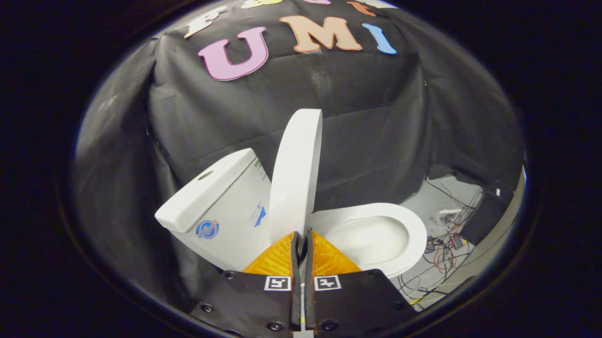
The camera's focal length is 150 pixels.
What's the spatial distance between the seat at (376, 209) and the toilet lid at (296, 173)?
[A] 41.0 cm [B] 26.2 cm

A

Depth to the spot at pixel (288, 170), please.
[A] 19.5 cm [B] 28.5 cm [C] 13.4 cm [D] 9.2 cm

C

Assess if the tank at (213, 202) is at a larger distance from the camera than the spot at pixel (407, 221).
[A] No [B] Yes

A

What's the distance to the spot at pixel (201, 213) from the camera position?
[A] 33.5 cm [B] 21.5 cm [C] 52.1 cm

B

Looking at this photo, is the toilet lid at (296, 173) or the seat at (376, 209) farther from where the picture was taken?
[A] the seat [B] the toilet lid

A

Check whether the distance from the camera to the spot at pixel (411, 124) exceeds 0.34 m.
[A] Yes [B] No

A

